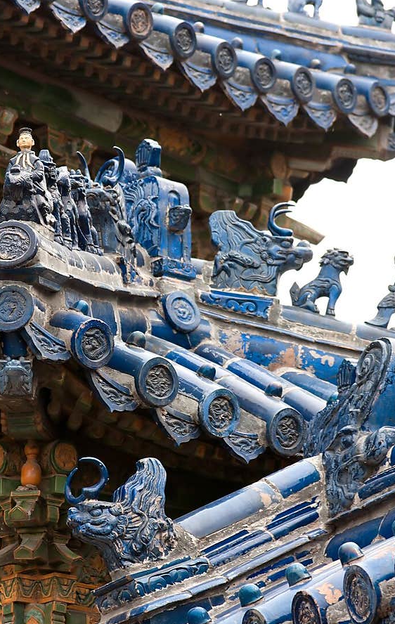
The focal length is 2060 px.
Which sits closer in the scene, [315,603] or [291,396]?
[315,603]

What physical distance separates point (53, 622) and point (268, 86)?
6738mm

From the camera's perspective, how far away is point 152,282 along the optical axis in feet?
41.4

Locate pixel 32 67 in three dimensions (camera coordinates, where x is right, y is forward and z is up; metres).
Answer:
(-1.30, 16.23, 1.93)

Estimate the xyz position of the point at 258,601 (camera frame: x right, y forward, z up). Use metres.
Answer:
(0.28, 9.30, -1.31)

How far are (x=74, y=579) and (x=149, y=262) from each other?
2.23 meters

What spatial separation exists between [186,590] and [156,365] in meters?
1.48

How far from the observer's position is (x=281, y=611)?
28.7 feet

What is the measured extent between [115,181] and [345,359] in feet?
6.61

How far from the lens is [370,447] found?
1010cm

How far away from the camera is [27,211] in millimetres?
11374

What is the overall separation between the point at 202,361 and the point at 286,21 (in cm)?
684

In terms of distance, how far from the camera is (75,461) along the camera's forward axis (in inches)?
449

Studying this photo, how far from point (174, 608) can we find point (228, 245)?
4133 millimetres

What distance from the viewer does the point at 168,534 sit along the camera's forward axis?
10393mm

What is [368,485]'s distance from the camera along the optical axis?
994 cm

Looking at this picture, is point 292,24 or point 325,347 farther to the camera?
point 292,24

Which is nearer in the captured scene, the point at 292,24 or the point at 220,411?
the point at 220,411

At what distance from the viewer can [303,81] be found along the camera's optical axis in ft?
56.3

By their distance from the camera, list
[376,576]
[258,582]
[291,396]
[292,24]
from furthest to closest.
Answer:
[292,24] > [291,396] > [258,582] > [376,576]

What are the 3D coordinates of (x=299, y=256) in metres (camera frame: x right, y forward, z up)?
(0.67, 13.65, 0.37)

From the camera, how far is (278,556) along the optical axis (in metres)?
10.2

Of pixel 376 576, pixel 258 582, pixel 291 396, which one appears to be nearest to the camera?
pixel 376 576
